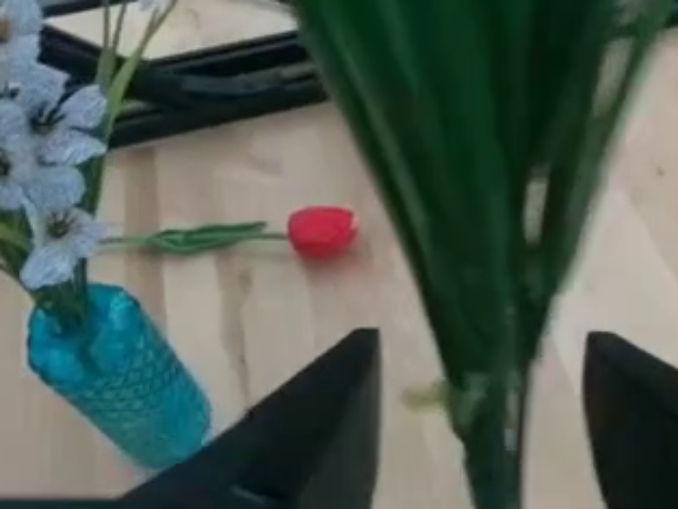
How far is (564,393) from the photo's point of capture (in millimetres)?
405

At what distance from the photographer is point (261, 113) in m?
0.57

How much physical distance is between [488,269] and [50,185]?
6.61 inches

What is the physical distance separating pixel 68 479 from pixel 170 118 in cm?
27.4

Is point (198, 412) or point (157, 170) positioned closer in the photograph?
point (198, 412)

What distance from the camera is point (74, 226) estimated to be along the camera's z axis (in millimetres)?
221

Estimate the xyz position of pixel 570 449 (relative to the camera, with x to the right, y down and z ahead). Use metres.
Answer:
(0.132, 0.111, 0.386)

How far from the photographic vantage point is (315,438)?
7.0cm

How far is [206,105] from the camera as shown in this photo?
558mm

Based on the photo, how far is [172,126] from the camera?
0.56 meters

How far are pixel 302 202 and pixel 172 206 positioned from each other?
9.5cm

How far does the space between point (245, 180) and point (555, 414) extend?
27.8 centimetres

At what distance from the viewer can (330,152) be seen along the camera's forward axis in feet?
1.76

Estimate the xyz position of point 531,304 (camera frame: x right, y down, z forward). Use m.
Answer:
(0.024, 0.006, 0.084)

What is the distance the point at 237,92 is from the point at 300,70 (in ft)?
0.18

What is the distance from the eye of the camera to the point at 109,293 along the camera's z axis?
34.0cm

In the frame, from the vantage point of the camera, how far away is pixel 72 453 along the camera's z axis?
42.6 cm

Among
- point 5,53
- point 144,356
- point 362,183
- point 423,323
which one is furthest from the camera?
point 362,183

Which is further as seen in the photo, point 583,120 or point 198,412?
point 198,412

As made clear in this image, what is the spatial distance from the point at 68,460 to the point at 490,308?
0.40 meters

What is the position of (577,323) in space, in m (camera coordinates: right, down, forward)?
(0.151, 0.044, 0.429)

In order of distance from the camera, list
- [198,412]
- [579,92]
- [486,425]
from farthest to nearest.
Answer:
[198,412]
[486,425]
[579,92]

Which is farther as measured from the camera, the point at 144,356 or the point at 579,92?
the point at 144,356
